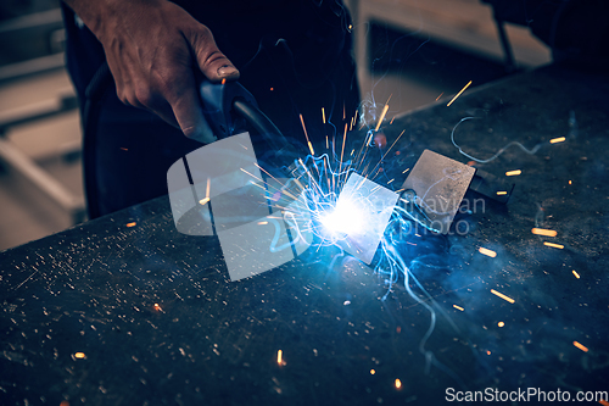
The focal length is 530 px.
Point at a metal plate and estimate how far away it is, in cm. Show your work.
Location: (437, 188)
Edge pixels: (436, 229), (439, 154)
Size in pixels = sqrt((439 - 436)^2 + (229 - 154)^2) = 75 px
Actual size ≈ 7.8 cm
Distance from the camera = focal length * actual size / size in pixels = 530 * 7.8 / 75 = 55.1 cm
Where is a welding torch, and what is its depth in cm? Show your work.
Location: (241, 118)
Edge pixels: (199, 87), (296, 156)
Size in pixels = sqrt((296 - 199)^2 + (156 - 87)^2) = 119 px
Actual size ≈ 13.3 cm
Distance from the camera = focal length * actual size / size in pixels = 530 * 13.3 / 119 = 59.2 cm
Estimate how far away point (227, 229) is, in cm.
58.9
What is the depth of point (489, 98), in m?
0.84
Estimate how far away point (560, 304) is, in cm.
48.3
